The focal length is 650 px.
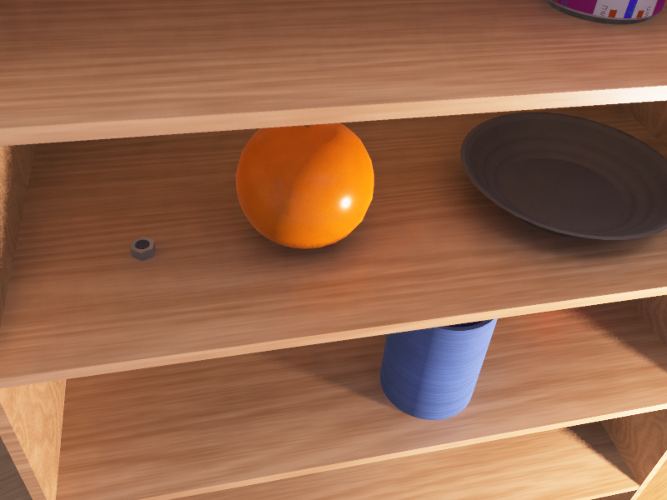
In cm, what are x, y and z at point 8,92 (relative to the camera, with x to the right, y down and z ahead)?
(-12.4, -6.0, 24.8)

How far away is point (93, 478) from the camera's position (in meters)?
0.419

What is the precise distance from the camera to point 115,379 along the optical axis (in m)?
0.478

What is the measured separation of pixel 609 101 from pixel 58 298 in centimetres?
29.4

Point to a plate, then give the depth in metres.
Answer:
(569, 175), 0.465 metres

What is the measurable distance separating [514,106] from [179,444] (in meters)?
0.313

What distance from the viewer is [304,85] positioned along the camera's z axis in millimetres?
266

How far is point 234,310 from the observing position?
354mm

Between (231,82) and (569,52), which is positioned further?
(569,52)

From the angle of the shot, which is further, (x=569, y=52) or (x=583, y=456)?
(x=583, y=456)

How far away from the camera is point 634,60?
0.304m

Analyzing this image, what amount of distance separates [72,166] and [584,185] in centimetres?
35.6

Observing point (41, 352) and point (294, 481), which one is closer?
point (41, 352)

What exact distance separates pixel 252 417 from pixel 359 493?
163mm

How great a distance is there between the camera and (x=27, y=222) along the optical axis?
15.68 inches

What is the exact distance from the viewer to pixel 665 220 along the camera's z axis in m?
0.402

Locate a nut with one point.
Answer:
(140, 245)

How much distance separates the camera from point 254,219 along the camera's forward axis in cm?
36.5

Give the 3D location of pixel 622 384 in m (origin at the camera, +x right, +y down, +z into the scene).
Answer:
(0.224, 0.104, 0.502)
